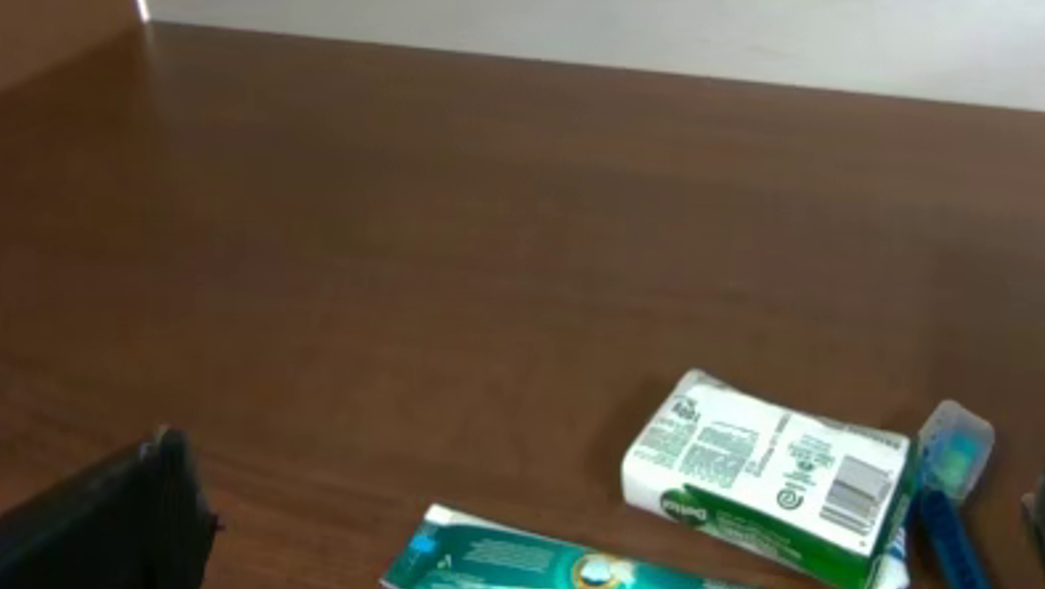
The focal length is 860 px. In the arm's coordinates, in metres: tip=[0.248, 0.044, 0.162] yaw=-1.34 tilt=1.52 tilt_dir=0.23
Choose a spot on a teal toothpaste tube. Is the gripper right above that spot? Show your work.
Teal toothpaste tube: at (476, 563)
Spot straight below the gripper: below the image
Gap right in the image ~ -0.043 m
Gap up in the image ~ 0.108 m
Image right, in the arm's axes = (cos(yaw), sin(yaw)) = (cos(-1.34), sin(-1.34)) = (0.229, -0.973)
Image up, in the arm's axes = (-sin(yaw), cos(yaw)) = (0.973, 0.229)
Move = gap right * image right + gap up * image up = -0.043 * (0.229, -0.973) + 0.108 * (0.973, 0.229) = (0.095, 0.067) m
Target = tip + move = (0.248, 0.044) + (0.095, 0.067) = (0.343, 0.111) m
Distance to move = sqrt(0.095**2 + 0.067**2) = 0.116 m
Lined up (within 0.02 m)? 0.116 >= 0.02, so no
